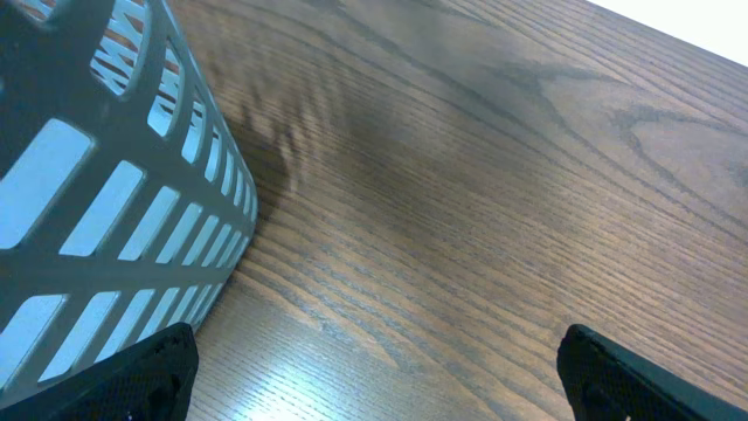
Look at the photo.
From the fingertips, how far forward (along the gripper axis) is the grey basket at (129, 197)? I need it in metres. Moving straight along its axis, the tool tip reaches the level of the grey basket at (129, 197) after 0.020 metres.
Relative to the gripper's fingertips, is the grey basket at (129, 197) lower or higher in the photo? The grey basket at (129, 197) is higher in the photo.
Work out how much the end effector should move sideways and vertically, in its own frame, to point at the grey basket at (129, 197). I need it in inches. In gripper coordinates, pointing the fingers straight at the grey basket at (129, 197) calls for a shift of 2.5 inches to the left and 1.3 inches up.
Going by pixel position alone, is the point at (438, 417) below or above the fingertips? The point at (438, 417) appears below the fingertips in the camera image.
